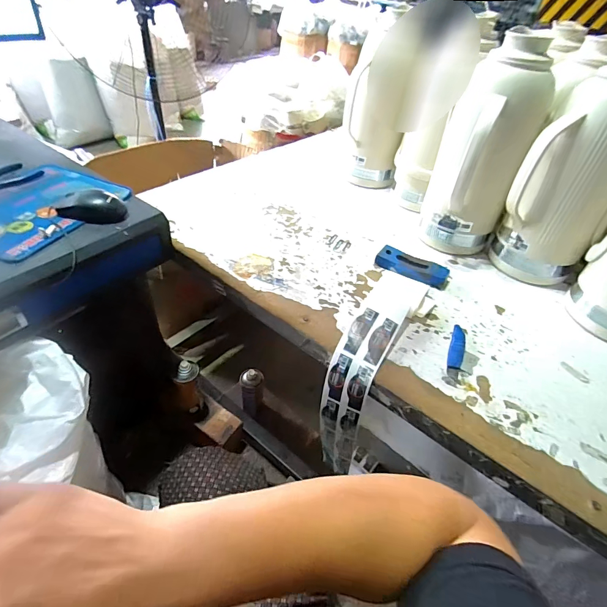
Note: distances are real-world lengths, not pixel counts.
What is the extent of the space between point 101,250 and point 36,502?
18.63 inches

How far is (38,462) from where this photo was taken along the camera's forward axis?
0.479m

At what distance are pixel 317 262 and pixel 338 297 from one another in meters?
0.103

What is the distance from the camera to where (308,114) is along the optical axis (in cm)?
160.4

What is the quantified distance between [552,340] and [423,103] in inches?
22.58

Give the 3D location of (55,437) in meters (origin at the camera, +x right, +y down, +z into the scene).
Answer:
(-0.335, 0.182, 0.494)

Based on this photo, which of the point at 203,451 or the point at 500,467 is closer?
the point at 500,467

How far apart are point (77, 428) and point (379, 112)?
2.904 feet

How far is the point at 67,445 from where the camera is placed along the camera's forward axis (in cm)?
50.4

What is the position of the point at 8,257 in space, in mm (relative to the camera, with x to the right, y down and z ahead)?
(-425, -67, 526)

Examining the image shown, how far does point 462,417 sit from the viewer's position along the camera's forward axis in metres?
0.489

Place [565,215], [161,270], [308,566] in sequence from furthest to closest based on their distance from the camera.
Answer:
[161,270], [565,215], [308,566]

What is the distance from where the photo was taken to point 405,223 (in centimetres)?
88.2

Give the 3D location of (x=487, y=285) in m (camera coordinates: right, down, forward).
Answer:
(0.353, -0.035, 0.698)

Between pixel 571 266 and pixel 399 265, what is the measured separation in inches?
12.81

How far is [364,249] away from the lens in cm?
76.4

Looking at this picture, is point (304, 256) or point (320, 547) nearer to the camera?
point (320, 547)

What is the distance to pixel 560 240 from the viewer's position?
26.26 inches

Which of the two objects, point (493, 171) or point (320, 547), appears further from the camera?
point (493, 171)

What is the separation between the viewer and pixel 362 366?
54.3 cm

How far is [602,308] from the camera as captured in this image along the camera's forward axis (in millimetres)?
606

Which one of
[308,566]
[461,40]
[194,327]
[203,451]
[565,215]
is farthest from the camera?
[194,327]

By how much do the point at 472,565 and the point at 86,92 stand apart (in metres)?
2.879
